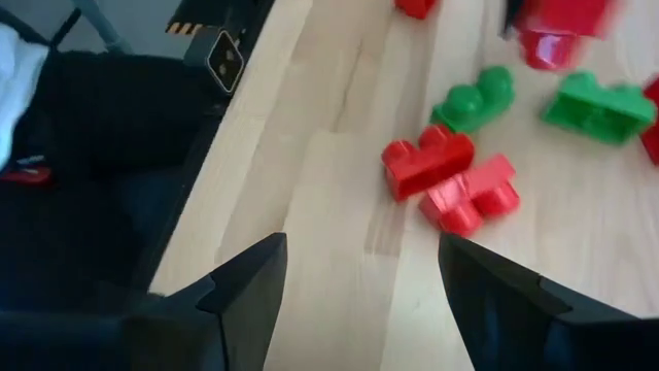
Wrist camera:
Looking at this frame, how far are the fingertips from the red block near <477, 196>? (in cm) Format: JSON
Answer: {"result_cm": 15.3}
